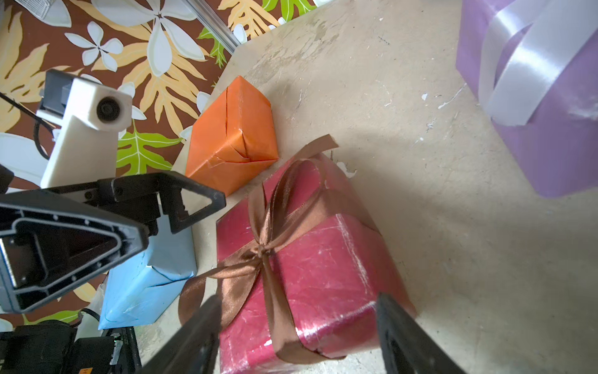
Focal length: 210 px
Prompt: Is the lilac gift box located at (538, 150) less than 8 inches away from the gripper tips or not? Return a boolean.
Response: true

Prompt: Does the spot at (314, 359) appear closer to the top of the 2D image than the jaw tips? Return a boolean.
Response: false

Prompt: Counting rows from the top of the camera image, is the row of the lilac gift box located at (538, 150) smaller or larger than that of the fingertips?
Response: smaller

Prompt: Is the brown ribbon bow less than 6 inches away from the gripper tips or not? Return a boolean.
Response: true

